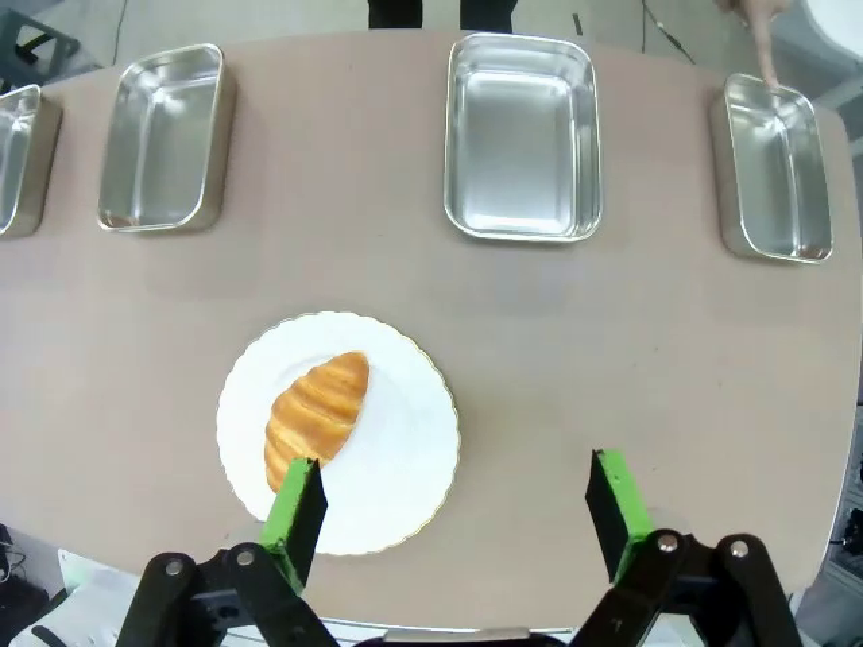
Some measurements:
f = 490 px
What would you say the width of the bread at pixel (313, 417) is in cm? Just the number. 6.7
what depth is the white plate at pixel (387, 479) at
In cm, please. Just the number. 42.0
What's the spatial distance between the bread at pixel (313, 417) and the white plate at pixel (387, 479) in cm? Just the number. 9.2
